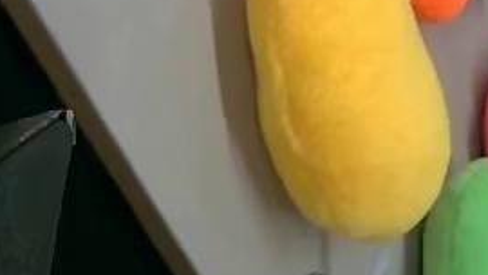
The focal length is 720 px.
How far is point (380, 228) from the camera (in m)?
0.22
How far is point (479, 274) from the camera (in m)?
0.28
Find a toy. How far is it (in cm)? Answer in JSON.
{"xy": [351, 105], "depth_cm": 20.7}
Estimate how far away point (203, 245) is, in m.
0.21
